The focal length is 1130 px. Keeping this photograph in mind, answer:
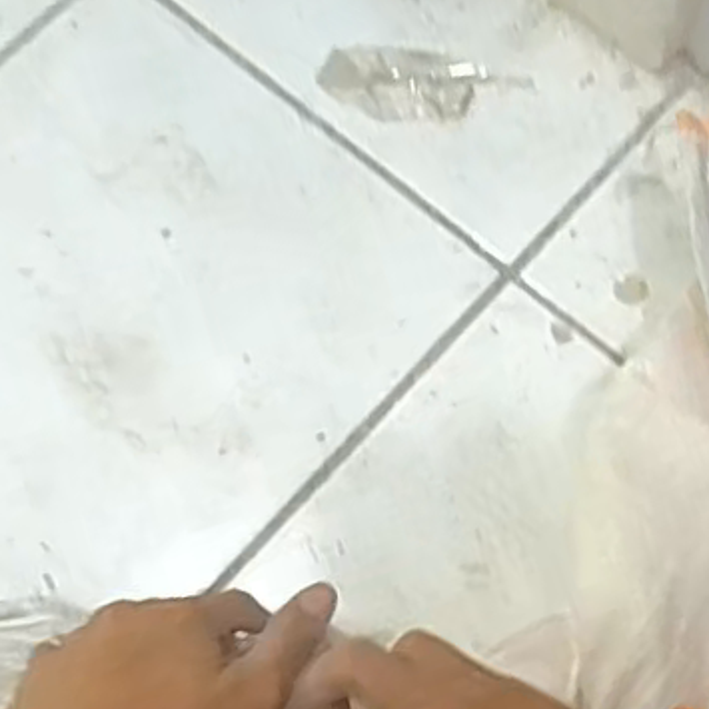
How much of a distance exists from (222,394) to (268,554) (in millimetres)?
88

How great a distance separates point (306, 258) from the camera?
60.8cm

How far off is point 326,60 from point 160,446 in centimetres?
23.5

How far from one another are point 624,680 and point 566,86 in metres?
0.353

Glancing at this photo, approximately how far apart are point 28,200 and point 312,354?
0.180 m

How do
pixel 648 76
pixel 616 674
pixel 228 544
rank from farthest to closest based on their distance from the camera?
1. pixel 648 76
2. pixel 228 544
3. pixel 616 674

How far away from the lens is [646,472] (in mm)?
425

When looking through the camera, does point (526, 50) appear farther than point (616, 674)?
Yes

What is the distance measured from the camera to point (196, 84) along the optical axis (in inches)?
25.48

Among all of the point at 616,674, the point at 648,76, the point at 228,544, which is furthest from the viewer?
the point at 648,76

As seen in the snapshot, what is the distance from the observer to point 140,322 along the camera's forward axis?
602mm

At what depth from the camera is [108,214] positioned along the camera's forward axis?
626mm

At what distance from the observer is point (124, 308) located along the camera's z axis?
60.6 cm

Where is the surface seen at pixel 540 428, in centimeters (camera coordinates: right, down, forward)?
(9.4, 3.7, 55.8)

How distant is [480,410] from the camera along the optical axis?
22.35 inches

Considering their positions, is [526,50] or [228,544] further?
[526,50]

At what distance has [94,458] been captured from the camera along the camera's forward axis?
0.581 m

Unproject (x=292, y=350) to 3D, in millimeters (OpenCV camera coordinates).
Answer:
(-31, -1, 589)

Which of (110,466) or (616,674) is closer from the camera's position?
(616,674)

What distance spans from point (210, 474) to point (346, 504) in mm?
70

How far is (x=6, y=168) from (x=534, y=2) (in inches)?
12.16

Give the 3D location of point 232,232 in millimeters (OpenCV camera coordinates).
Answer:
(-64, -65, 617)

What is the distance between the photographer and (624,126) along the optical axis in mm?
614
